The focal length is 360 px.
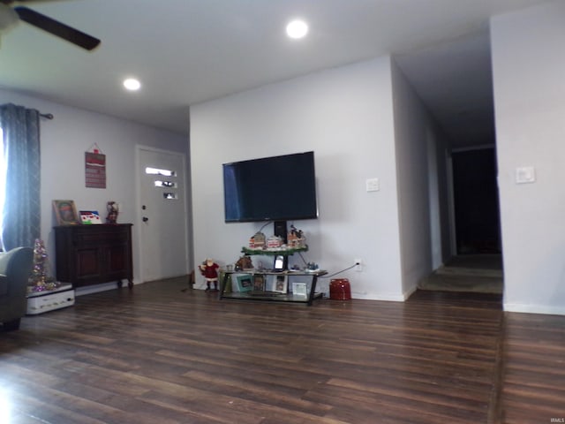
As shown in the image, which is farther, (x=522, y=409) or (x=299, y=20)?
(x=299, y=20)

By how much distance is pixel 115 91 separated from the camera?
4145mm

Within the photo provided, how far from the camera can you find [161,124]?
5629mm

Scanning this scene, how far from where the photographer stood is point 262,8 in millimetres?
2615

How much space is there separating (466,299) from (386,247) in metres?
0.88

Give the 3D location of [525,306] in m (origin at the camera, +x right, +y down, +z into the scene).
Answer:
(1.92, 0.75, 2.83)

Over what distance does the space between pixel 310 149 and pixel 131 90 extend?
2190mm

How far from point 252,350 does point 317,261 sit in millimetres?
1732

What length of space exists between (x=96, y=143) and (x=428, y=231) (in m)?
4.77

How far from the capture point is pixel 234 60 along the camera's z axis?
3.47 metres

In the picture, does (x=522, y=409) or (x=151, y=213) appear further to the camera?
(x=151, y=213)

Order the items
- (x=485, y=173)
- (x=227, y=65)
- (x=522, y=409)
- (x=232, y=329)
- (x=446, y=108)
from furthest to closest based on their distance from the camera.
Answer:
(x=485, y=173), (x=446, y=108), (x=227, y=65), (x=232, y=329), (x=522, y=409)

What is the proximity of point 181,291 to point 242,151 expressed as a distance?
1.90 m

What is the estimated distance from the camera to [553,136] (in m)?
2.75

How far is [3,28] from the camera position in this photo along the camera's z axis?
1783 mm

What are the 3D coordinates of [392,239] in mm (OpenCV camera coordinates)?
(1064, 269, 3467)

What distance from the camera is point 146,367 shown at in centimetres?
205

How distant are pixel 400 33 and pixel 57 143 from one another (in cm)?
412

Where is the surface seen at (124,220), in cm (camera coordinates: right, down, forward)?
(-229, 12, 518)

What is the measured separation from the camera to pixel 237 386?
175 cm

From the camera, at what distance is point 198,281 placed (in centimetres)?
468

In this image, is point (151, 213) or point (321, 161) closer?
point (321, 161)

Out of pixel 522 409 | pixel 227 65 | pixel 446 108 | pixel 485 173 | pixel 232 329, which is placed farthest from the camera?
pixel 485 173
